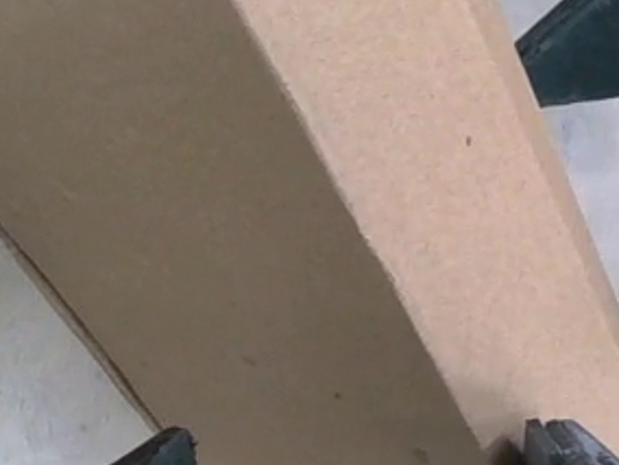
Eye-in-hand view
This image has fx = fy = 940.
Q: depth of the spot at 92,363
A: 0.205 m
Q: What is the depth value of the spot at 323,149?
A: 0.120 m
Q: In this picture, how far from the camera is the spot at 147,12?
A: 0.122 m
